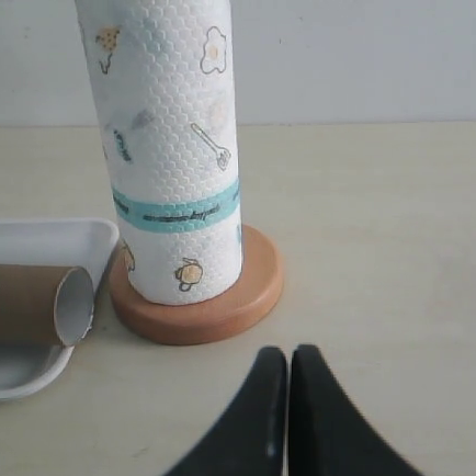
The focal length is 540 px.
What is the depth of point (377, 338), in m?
0.37
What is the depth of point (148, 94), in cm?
27.4
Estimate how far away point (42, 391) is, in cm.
33.6
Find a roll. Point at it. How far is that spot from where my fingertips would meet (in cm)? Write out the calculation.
Where the fingertips would meet: at (291, 383), depth ≈ 12.0 cm
Roll: at (157, 54), depth ≈ 26.2 cm
Ahead = object depth - fingertip depth = 26.2 - 12.0 = 14.2 cm
Right of the fingertips ≈ -6.5 cm
Down from the fingertips ≈ -12.2 cm
Distance = sqrt(ahead^2 + right^2 + down^2) = sqrt(14.2^2 + (-6.5)^2 + (-12.2)^2) = 19.8 cm
